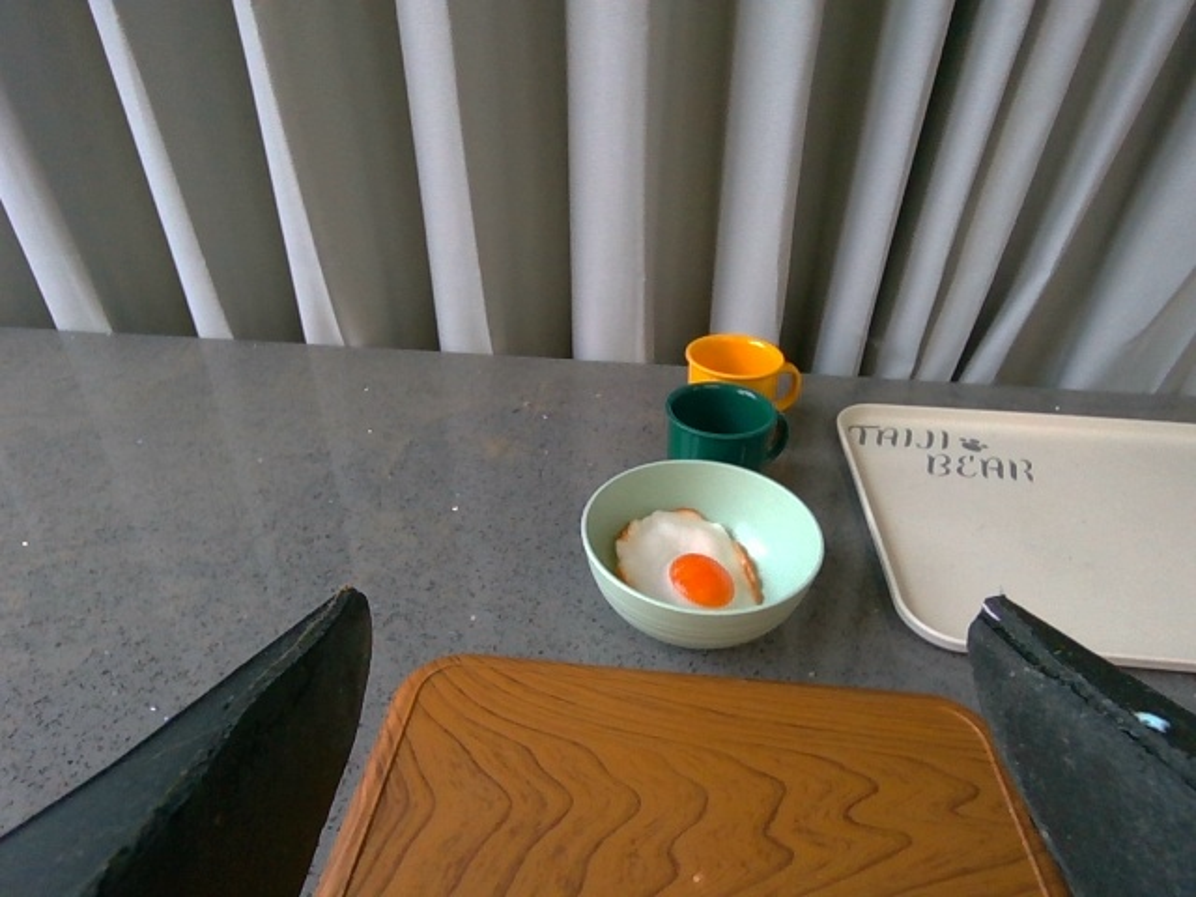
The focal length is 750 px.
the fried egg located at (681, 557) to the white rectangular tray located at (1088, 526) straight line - 29.8 centimetres
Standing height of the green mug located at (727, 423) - 6.5 centimetres
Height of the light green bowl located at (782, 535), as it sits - 5.1 centimetres
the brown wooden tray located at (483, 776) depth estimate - 32.6 centimetres
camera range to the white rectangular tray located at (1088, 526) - 50.6 centimetres
